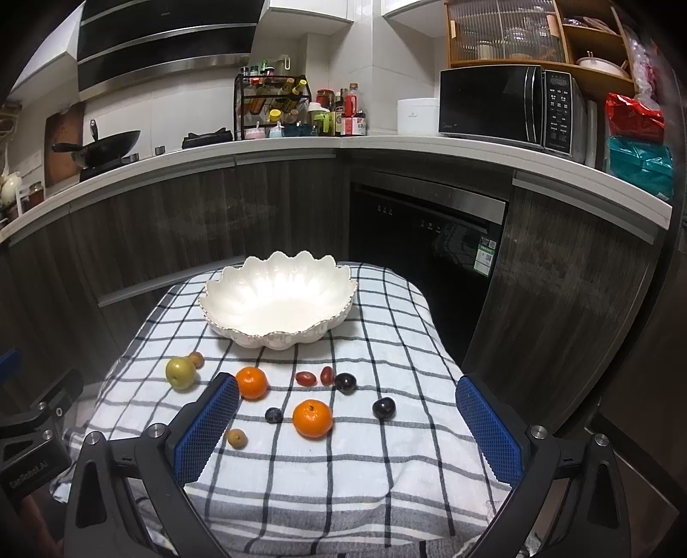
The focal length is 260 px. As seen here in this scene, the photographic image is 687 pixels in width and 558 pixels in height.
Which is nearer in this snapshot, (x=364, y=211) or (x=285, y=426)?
(x=285, y=426)

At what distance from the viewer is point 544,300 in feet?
1.382

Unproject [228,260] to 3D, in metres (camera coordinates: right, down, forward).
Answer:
(-0.403, -0.123, 0.836)

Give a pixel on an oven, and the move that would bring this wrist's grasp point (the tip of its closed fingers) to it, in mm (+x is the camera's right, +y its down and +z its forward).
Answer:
(425,240), offset (211, -187, 552)

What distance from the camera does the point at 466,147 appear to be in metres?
0.446

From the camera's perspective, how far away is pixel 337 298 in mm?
500

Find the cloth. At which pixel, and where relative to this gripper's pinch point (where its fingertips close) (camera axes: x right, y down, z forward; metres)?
(326,480), offset (-0.022, 0.155, 0.097)

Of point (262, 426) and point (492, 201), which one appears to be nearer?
point (262, 426)

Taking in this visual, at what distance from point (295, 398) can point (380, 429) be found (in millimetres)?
119

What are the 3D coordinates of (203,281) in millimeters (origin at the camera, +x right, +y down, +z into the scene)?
(-358, -37, 594)

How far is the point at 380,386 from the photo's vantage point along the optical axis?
343 millimetres

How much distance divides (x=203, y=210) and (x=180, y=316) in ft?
1.333

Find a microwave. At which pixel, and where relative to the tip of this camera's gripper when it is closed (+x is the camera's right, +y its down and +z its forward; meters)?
[511, 105], offset (0.418, -0.523, 0.312)

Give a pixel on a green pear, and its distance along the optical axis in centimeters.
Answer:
(180, 373), 30.5 centimeters

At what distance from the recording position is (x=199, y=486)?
0.646 feet

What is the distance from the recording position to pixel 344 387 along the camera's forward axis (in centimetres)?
32.9

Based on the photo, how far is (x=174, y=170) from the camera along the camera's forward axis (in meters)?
0.597

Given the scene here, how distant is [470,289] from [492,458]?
1.927ft

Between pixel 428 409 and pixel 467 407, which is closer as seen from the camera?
pixel 467 407

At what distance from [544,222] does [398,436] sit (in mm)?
447

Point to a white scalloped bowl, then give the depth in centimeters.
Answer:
(279, 307), 51.0 centimeters

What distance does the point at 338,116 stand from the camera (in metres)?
0.905
